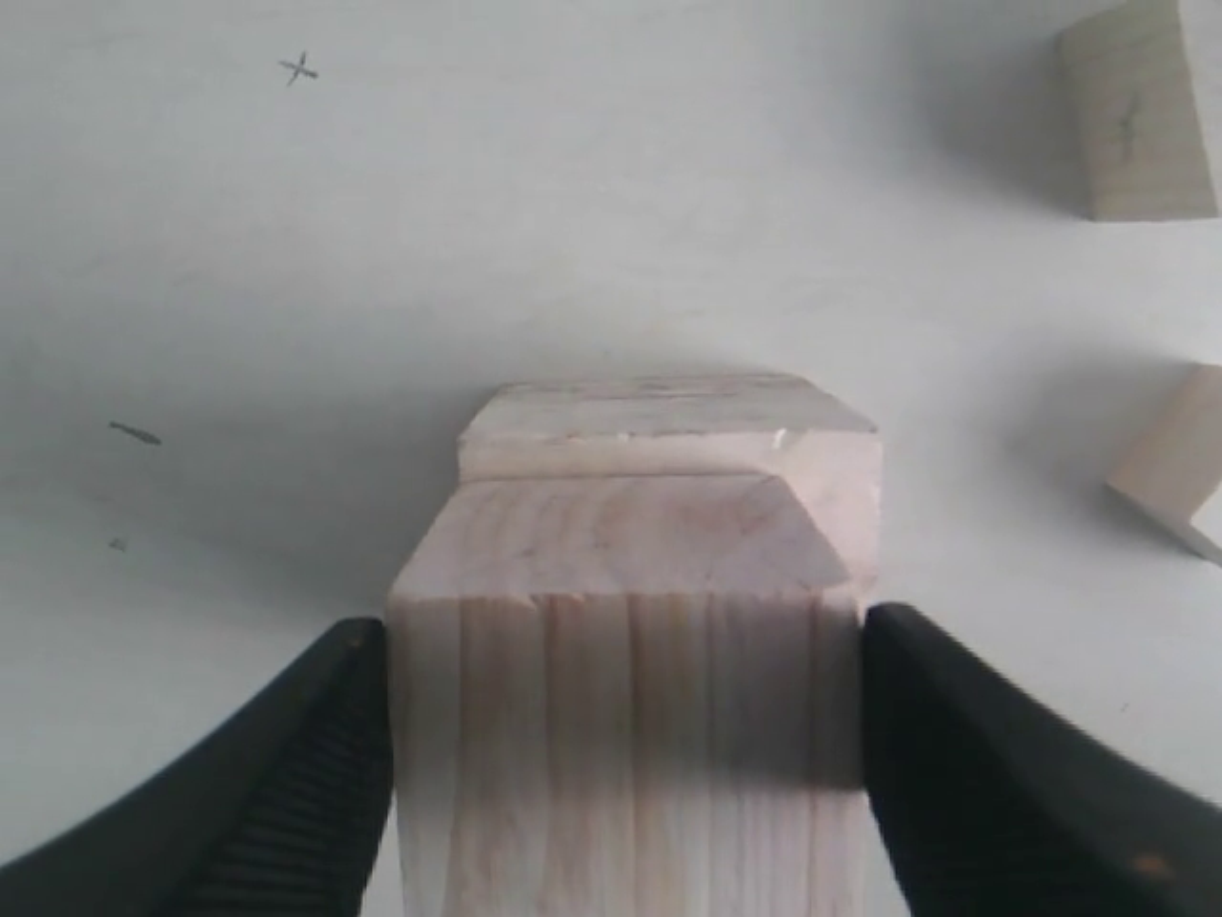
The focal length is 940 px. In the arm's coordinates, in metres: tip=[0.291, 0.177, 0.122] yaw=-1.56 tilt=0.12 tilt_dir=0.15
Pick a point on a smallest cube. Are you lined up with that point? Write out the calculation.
Smallest cube: at (1169, 476)
Where the gripper would land: (620, 685)
Gap right in the picture ~ 0.136 m
Gap up in the picture ~ -0.004 m
Picture right, in the arm's axes = (cos(yaw), sin(yaw)) = (cos(-1.56), sin(-1.56)) = (0.011, -1.000)
Picture up, in the arm's axes = (-sin(yaw), cos(yaw)) = (1.000, 0.011)
Move = gap right * picture right + gap up * picture up = 0.136 * (0.011, -1.000) + (-0.004) * (1.000, 0.011) = (-0.003, -0.136) m
Target = tip + move = (0.291, 0.177) + (-0.003, -0.136) = (0.288, 0.041) m
Distance to move = sqrt((-0.003)**2 + (-0.136)**2) = 0.136 m
Lined up (within 0.02 m)? 0.136 >= 0.02, so no
